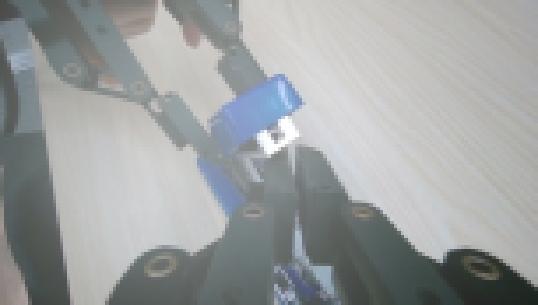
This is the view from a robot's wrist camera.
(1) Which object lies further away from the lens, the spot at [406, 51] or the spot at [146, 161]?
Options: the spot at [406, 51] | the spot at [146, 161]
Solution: the spot at [406, 51]
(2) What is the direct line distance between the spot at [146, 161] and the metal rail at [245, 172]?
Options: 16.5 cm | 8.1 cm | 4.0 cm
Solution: 8.1 cm
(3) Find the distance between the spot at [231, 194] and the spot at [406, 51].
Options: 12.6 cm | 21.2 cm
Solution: 21.2 cm
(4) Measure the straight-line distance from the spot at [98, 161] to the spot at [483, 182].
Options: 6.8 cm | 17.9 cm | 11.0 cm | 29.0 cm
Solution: 29.0 cm
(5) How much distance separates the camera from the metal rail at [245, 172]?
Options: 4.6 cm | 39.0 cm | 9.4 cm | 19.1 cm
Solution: 19.1 cm
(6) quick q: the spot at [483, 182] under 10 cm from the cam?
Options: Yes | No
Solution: No
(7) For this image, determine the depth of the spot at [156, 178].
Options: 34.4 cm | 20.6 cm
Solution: 20.6 cm
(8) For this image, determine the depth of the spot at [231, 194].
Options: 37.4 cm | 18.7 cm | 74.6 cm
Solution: 18.7 cm
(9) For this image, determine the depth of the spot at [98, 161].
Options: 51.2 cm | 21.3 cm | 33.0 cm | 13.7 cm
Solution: 21.3 cm
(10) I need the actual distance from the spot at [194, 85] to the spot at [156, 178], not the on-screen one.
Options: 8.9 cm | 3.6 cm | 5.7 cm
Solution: 8.9 cm
